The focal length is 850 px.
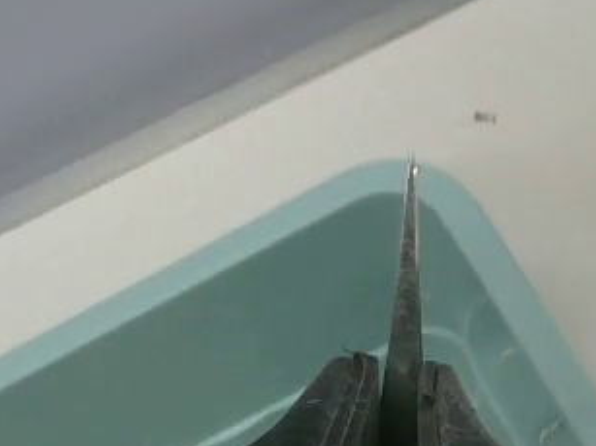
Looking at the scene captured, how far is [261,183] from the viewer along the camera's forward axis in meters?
0.446

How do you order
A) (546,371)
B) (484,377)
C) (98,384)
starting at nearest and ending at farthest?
(546,371) → (98,384) → (484,377)

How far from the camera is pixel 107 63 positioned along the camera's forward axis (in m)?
0.470

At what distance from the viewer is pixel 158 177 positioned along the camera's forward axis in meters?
0.467

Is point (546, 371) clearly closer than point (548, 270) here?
Yes

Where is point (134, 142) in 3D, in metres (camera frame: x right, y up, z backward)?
(-0.087, 0.043, -0.483)

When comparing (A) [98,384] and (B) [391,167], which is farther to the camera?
(A) [98,384]

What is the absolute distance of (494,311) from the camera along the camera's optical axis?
23.1 cm

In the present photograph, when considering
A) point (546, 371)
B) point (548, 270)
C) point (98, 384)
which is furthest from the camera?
point (548, 270)

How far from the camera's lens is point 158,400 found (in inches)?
11.94

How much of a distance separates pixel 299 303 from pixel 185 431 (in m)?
0.081

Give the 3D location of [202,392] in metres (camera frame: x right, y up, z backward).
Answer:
(-0.034, -0.062, -0.313)

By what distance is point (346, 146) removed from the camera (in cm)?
44.1

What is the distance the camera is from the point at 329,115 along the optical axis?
1.488 ft

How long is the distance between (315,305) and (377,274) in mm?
24

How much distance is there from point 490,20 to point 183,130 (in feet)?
0.579

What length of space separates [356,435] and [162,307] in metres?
0.164

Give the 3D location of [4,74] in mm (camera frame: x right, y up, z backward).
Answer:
(-144, 73, -453)

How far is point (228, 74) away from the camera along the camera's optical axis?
488 mm

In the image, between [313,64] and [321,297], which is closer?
[321,297]

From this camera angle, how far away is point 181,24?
1.528 feet

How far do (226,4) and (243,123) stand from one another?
0.062 m

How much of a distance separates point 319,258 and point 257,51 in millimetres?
244
